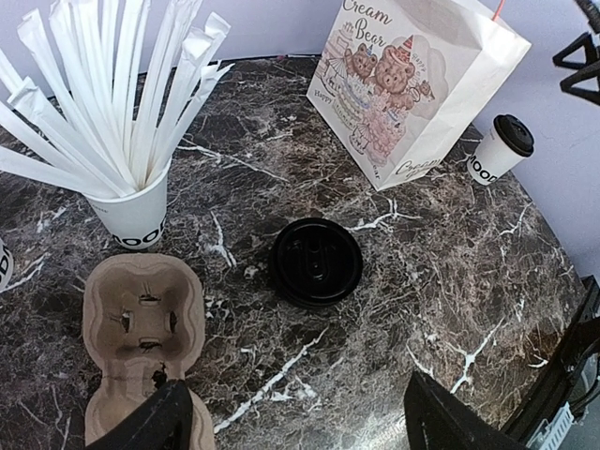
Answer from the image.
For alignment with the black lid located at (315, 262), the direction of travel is right.
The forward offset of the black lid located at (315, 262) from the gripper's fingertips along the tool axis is 21.6 cm.
